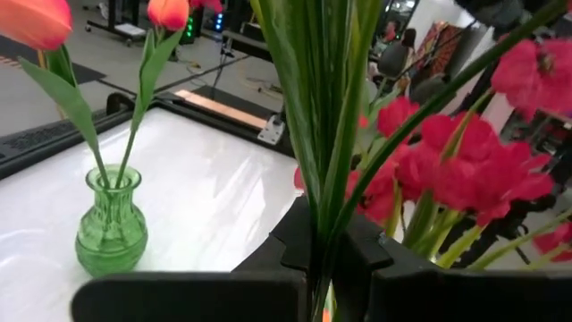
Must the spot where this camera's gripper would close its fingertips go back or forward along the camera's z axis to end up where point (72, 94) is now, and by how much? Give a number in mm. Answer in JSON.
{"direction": "forward", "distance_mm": 93}

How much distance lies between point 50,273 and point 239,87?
3.581 m

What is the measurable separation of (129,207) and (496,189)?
0.332 meters

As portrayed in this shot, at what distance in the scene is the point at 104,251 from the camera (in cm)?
31.0

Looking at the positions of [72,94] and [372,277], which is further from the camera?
[72,94]

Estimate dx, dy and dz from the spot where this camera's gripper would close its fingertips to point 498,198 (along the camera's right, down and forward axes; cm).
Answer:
(7.1, -0.6, 0.2)

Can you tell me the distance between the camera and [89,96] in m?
2.377

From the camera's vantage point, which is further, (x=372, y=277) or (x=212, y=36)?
(x=212, y=36)

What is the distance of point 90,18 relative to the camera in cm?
407.1

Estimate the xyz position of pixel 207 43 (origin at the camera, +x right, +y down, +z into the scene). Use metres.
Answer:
(-1.395, -2.085, 4.996)

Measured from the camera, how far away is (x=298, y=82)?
8.7cm

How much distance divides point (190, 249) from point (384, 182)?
1.174ft

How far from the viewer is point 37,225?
374mm

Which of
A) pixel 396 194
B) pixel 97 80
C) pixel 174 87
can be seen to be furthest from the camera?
pixel 174 87

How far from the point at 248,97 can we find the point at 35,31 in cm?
346.4

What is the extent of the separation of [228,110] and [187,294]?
0.897m

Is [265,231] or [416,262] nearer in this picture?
[416,262]

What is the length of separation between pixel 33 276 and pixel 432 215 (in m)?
0.413

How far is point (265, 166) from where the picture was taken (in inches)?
26.93

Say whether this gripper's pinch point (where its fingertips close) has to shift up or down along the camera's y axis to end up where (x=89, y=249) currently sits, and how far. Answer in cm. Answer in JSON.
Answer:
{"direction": "down", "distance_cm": 7.2}

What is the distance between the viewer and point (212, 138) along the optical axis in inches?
28.19

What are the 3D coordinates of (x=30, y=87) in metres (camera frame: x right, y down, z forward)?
(-2.002, -0.596, 2.229)

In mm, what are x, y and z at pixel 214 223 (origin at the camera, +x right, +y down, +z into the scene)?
(-121, 98, 479)

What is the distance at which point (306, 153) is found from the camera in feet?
0.293

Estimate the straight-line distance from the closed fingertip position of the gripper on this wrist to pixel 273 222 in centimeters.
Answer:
42.7

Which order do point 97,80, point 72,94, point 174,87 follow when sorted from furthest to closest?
point 174,87
point 97,80
point 72,94

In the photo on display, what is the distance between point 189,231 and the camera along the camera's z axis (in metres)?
0.448
